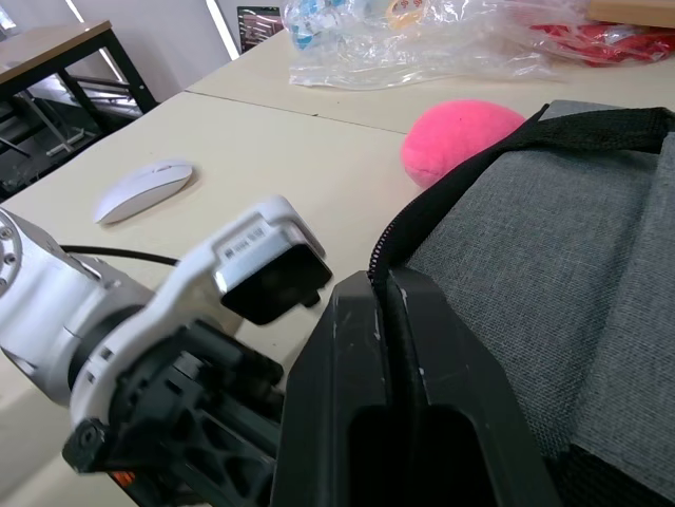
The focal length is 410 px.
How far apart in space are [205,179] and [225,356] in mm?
320

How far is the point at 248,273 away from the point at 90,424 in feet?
0.214

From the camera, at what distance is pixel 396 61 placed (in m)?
0.455

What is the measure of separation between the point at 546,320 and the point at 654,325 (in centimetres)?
1.9

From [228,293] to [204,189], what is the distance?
28.1cm

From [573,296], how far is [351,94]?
0.415 m

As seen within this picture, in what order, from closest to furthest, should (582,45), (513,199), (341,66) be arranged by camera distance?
1. (513,199)
2. (582,45)
3. (341,66)

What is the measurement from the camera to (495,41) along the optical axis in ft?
1.274

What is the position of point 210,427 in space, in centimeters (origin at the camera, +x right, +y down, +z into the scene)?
(-3.8, 5.3, 12.3)

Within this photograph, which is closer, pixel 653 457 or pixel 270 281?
pixel 653 457

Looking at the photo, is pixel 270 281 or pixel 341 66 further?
pixel 341 66

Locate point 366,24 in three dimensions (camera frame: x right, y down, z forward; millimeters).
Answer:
(37, -291, 536)

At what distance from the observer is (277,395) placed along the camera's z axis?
0.147 metres

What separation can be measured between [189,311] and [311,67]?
1.526ft

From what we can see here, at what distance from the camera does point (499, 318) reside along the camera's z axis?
0.095 meters

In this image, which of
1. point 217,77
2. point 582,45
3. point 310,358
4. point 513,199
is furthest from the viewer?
point 217,77

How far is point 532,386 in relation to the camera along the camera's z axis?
82 millimetres

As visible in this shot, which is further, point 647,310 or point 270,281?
point 270,281

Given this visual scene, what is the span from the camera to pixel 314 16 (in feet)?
1.971

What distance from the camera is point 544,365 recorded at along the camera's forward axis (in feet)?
0.275

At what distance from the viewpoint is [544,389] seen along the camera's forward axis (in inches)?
3.16

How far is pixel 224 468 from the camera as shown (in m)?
0.113

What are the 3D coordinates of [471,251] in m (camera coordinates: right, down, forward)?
(0.035, 0.001, 0.109)
